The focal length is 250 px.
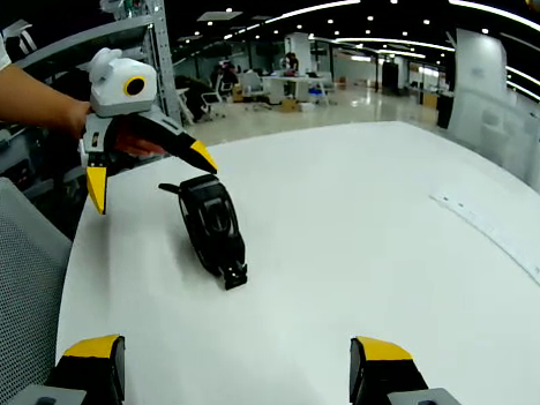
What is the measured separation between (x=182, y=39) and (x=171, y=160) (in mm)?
5855

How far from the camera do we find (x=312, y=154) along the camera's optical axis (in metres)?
0.496

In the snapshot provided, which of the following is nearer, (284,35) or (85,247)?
(85,247)

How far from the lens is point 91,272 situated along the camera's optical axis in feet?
0.745

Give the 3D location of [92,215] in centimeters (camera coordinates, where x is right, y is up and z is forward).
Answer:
(-30.1, -1.8, 33.9)

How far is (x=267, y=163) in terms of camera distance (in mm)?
461

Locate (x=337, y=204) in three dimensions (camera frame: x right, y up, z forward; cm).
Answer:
(9.5, -0.3, 33.5)

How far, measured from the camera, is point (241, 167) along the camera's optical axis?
0.448m

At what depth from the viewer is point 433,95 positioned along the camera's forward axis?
4.197 m

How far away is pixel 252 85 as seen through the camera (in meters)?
4.897

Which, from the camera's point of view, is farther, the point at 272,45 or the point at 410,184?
the point at 272,45

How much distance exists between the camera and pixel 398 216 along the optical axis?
0.309m

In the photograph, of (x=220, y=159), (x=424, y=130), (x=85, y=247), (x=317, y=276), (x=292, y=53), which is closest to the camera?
(x=317, y=276)

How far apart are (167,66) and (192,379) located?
1037 millimetres

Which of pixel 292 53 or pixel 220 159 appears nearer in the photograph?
pixel 220 159

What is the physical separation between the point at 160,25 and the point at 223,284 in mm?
1004

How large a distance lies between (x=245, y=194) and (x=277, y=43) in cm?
614.8

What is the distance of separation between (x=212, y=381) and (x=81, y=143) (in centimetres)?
26.8

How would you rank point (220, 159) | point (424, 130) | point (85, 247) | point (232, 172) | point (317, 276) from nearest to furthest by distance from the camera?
point (317, 276) → point (85, 247) → point (232, 172) → point (220, 159) → point (424, 130)

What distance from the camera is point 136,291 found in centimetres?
21.0

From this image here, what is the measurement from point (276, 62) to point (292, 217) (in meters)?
6.105

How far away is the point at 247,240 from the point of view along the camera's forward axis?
278 millimetres

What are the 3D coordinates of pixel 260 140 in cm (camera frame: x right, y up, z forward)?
(-2.2, 15.4, 59.1)
